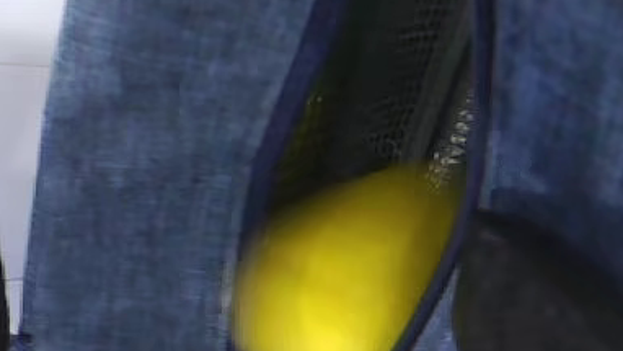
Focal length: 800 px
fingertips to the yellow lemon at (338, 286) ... 1.9 cm
